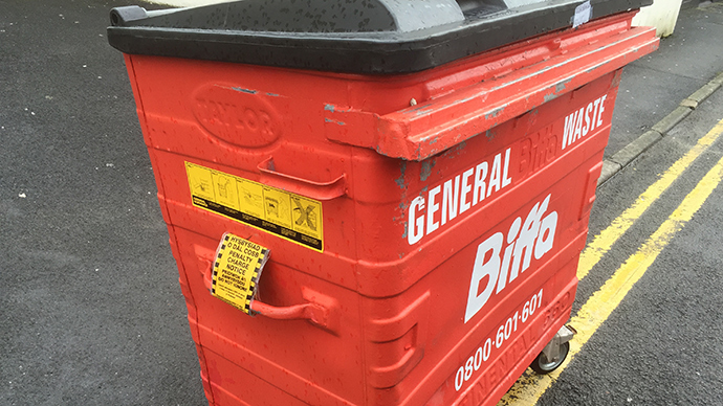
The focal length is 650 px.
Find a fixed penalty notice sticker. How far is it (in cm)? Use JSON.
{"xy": [238, 271], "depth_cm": 147.8}
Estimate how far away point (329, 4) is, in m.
1.201
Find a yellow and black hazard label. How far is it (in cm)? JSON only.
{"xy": [258, 205], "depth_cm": 143.0}
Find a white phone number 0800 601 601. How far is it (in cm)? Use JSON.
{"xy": [497, 340], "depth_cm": 188.3}
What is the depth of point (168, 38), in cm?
137.6
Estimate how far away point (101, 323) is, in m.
2.620
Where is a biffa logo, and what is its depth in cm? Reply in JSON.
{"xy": [512, 254], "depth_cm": 175.5}
